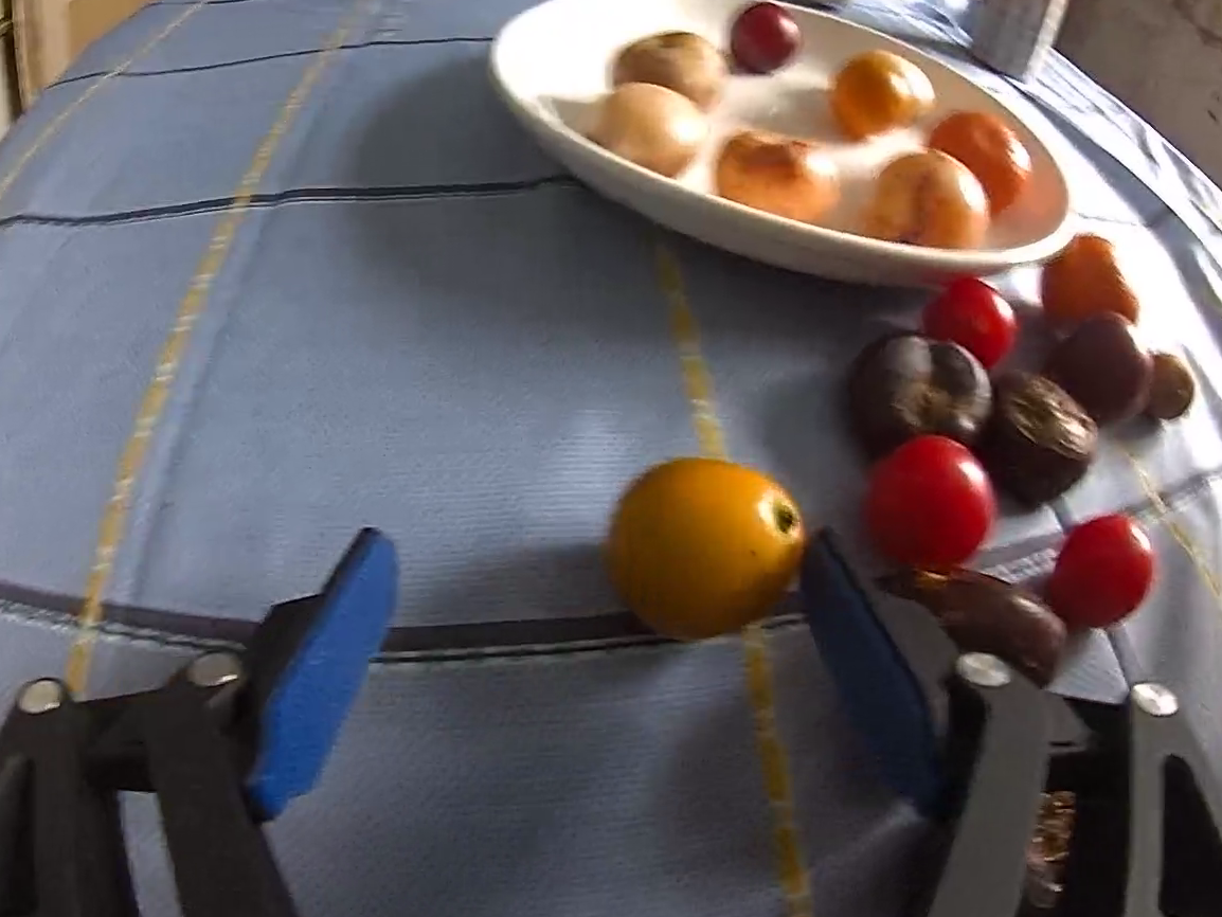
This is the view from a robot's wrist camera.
the yellow fruit @ <708, 542> width, estimated ... 3.4 centimeters
est. distance the yellow fruit @ <708, 542> to the yellow-orange round fruit @ <879, 92> ... 23.6 centimeters
